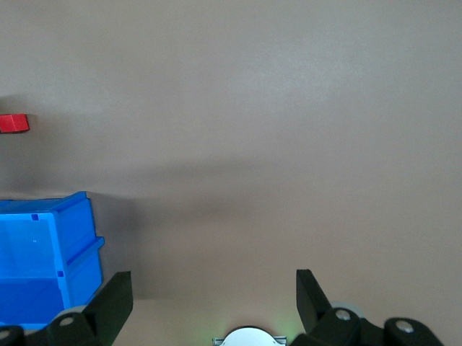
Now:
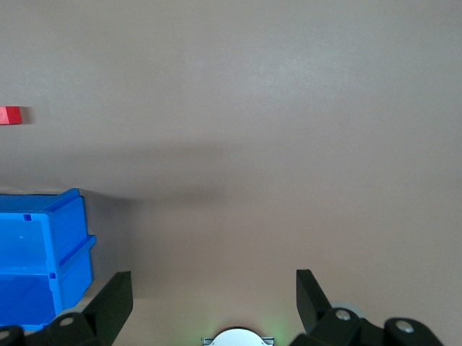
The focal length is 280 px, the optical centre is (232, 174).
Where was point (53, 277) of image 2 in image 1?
[61, 275]
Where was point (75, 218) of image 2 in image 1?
[82, 219]
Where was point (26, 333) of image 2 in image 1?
on the gripper
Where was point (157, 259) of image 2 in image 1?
[163, 258]
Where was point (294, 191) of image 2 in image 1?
[296, 183]
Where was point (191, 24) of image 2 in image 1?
[184, 24]
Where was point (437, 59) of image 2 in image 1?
[434, 39]
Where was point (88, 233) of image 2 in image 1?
[96, 234]
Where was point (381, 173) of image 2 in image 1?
[385, 160]
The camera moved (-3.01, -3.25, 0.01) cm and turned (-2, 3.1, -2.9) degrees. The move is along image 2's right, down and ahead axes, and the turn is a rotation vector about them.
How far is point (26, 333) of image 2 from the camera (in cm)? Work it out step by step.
Same point in image 1: it moves with the camera, so can't triangulate
Estimated depth ~ 52.9 cm
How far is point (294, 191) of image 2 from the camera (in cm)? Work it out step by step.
Same point in image 1: (296, 183)
Lens distortion: small
Corrected for the turn = (296, 183) rotated by (2, -3.1, 2.9) degrees = (280, 176)
Shift in y = 176 - 191 = -15 px
Pixels from centre = 176 - 174 = 2 px
Depth = (focal length * move down - pixels from centre * move ahead) / shift = (280 * (-3.25) - 2 * 0.01) / (-15) = (-910 - 0.02) / (-15) = -910.02 / (-15) = 60.7 cm
